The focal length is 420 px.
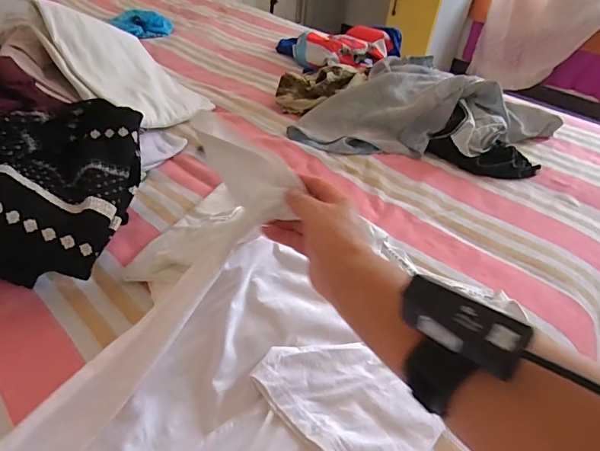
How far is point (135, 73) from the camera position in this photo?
0.811 m

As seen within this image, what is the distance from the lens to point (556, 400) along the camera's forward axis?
212 millimetres

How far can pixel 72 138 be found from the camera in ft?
1.927

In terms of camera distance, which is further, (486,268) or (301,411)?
(486,268)

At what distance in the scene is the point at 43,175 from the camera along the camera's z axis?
0.531m

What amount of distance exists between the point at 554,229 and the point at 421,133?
303mm

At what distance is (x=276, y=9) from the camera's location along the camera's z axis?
251.5 cm

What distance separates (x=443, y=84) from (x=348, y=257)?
681 millimetres

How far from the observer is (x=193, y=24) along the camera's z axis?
1.408 metres

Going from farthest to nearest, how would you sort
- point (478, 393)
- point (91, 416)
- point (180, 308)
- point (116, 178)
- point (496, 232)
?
point (496, 232)
point (116, 178)
point (180, 308)
point (91, 416)
point (478, 393)

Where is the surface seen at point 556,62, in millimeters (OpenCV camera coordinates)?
(1367, -867, 2262)

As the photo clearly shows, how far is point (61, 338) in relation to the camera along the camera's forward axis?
0.453 metres

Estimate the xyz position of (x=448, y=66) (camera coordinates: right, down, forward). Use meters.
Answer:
(0.903, -0.968, 2.585)

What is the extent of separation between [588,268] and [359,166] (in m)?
0.398

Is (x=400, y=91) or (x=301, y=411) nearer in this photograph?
(x=301, y=411)

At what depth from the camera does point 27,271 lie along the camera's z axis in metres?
0.485

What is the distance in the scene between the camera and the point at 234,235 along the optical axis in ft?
1.355

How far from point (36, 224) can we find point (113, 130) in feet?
0.600

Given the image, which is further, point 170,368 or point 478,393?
point 170,368

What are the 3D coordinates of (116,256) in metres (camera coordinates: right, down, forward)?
(-0.244, 0.041, 0.562)

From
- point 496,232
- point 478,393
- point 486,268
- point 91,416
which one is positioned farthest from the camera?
point 496,232

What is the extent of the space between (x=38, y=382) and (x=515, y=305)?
20.74 inches

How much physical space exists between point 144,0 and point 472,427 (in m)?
1.826
